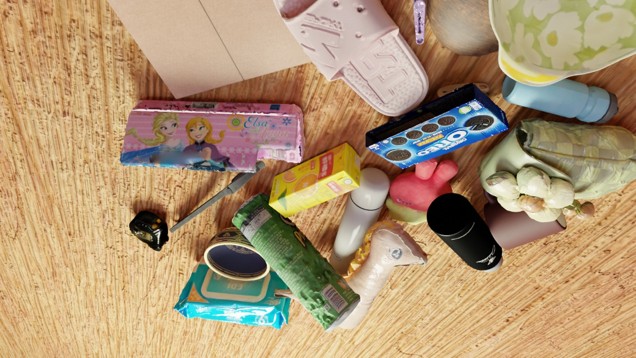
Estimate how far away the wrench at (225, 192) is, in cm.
71.4
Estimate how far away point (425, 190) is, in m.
0.626
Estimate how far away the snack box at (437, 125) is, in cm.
55.2
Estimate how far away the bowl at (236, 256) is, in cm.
78.9
